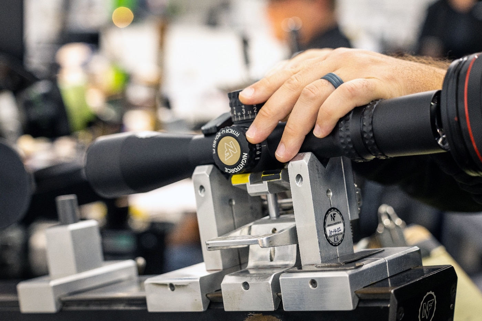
(1) In the real world, how long is the scope ring at <369, 130>?
Solution: 4.2 centimeters
(2) If you measured straight from the black scope tube at <191, 151> to the scope ring at <369, 130> with a ruler, what would you get?
Solution: 18.6 centimeters
